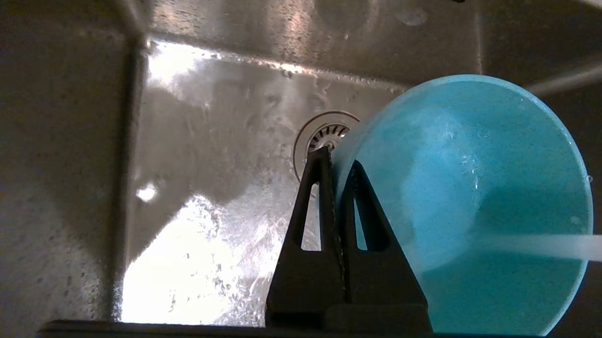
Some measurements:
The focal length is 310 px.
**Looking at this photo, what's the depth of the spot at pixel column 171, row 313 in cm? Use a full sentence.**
Looking through the camera, the spot at pixel column 171, row 313 is about 33.2cm away.

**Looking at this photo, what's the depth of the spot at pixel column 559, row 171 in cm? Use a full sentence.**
Looking through the camera, the spot at pixel column 559, row 171 is about 14.9cm away.

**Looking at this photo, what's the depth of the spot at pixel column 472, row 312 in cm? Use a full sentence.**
Looking through the camera, the spot at pixel column 472, row 312 is about 15.6cm away.

